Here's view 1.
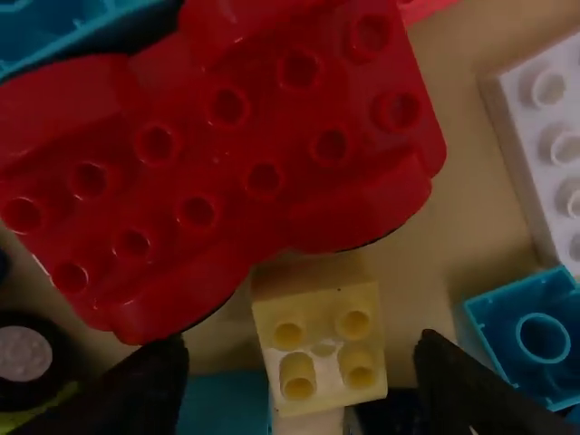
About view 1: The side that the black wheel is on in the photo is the left.
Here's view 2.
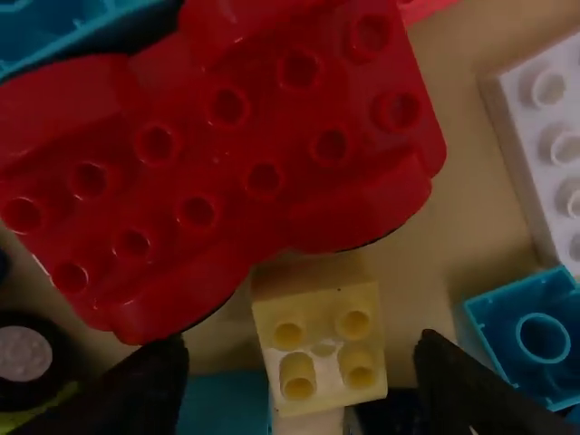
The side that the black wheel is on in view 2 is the left.
